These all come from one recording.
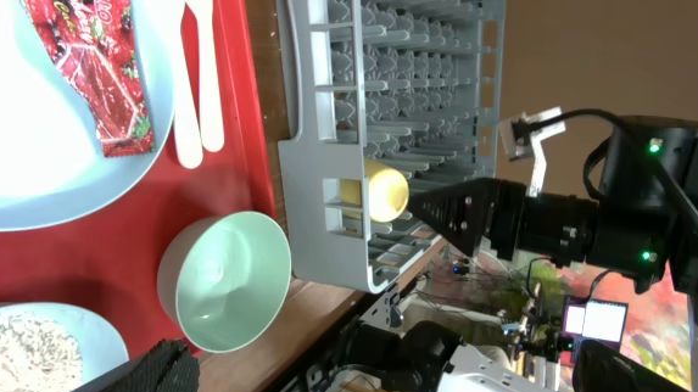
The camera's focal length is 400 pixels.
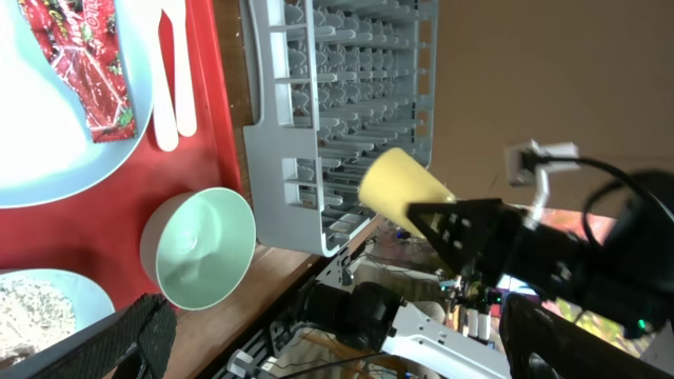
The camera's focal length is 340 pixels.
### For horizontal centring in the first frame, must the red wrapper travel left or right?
Right

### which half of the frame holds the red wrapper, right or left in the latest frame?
Left

